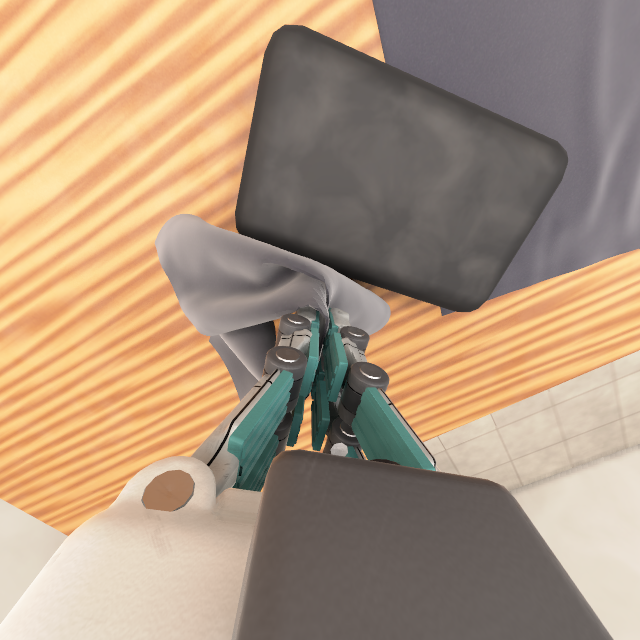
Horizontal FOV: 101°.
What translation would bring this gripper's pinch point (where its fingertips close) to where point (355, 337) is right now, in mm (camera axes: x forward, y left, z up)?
(-26, -19, 12)

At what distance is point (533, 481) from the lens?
163.5 centimetres

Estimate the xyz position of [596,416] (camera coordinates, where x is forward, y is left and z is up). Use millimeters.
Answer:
(1424, -1496, -522)

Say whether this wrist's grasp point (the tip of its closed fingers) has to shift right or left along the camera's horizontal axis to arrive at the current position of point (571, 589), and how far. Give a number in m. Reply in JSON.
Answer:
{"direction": "right", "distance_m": 0.026}

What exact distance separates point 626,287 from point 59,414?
806 mm

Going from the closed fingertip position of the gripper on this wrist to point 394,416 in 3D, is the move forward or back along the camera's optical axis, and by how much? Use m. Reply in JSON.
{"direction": "back", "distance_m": 0.070}

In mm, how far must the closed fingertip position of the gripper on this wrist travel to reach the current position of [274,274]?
61

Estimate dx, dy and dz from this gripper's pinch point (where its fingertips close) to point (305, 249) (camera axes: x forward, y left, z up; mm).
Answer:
(81, 10, 81)

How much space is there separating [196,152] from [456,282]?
0.933 feet

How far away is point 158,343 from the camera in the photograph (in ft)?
1.16

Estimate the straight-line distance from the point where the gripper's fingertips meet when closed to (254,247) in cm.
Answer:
7.6

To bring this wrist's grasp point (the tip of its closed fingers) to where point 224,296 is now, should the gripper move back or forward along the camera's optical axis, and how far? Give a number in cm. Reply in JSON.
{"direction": "forward", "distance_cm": 4.6}

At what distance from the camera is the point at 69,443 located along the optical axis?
1.383 feet

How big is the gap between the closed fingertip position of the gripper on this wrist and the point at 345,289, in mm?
52

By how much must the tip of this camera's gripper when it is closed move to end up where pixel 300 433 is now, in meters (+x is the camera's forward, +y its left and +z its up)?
(0.276, 0.029, -0.163)

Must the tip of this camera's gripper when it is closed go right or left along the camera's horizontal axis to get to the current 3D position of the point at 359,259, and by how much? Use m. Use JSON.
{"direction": "right", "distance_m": 0.038}

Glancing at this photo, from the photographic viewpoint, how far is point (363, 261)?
9.17 inches

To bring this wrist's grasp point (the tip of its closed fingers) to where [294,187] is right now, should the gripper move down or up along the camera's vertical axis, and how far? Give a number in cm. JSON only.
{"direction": "up", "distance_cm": 12.4}

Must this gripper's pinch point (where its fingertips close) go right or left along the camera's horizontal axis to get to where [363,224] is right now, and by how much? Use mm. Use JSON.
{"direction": "right", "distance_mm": 39}

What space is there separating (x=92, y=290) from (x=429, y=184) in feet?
1.27
